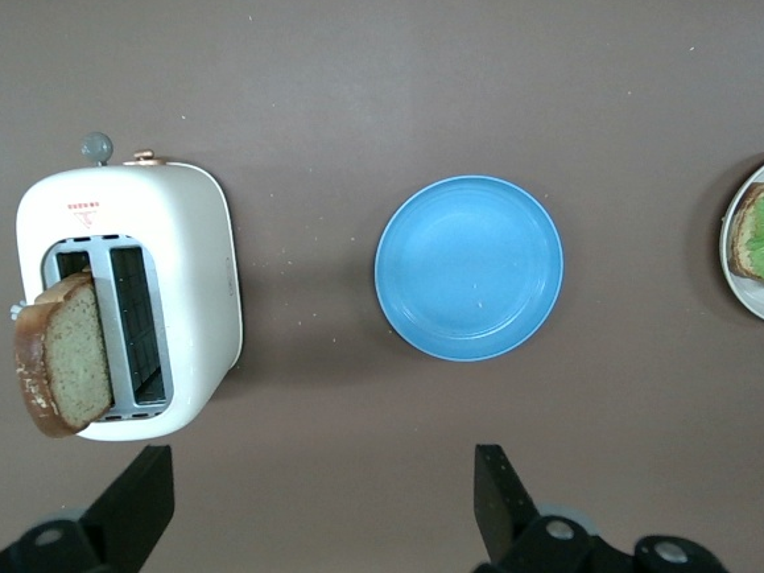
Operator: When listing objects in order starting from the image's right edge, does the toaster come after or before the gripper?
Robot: after
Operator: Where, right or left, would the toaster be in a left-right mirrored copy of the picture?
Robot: right
